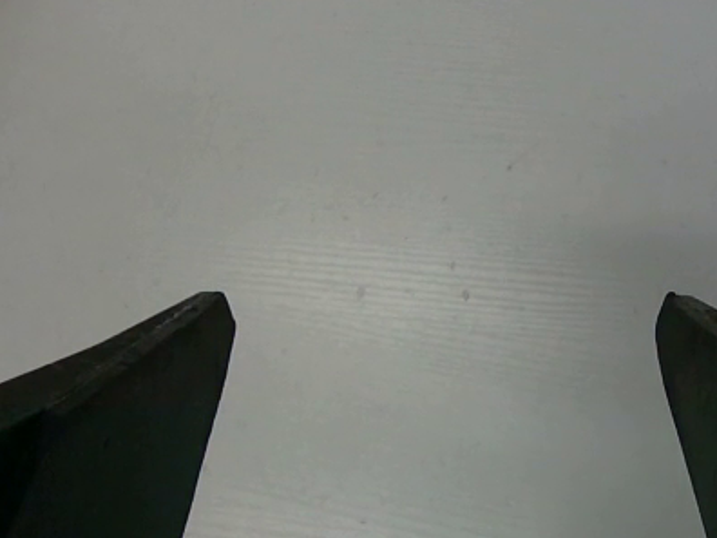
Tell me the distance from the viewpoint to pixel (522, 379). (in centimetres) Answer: 32.9
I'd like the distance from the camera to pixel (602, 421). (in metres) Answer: 0.316
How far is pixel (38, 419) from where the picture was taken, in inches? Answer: 3.5
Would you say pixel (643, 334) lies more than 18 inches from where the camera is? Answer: Nope
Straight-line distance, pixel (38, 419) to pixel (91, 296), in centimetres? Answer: 32.9
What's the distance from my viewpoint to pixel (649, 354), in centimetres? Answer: 31.5
